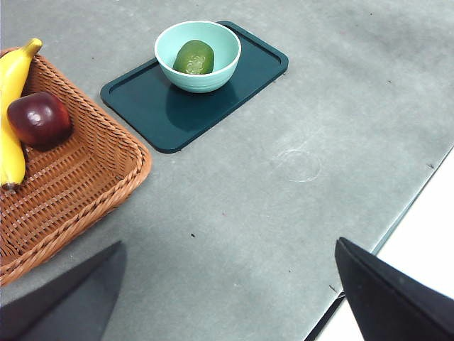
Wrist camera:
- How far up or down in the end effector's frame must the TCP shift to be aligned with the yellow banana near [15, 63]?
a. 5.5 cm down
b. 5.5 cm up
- b. 5.5 cm up
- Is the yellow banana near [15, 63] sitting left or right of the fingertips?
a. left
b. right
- a. left
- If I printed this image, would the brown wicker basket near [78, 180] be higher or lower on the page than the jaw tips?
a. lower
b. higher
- b. higher
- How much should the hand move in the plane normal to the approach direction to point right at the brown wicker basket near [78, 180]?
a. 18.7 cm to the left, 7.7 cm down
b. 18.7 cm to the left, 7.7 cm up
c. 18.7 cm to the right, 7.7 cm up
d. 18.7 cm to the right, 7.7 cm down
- a. 18.7 cm to the left, 7.7 cm down
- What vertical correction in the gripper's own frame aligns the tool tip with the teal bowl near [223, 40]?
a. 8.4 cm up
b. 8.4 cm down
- a. 8.4 cm up
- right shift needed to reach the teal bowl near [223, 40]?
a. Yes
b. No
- b. No
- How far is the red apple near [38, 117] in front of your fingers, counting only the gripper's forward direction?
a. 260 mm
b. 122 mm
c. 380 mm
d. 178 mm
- a. 260 mm
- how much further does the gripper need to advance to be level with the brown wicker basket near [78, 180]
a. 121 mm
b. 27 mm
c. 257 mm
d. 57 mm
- c. 257 mm
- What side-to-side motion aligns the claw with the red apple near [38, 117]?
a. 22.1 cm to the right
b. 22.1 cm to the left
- b. 22.1 cm to the left
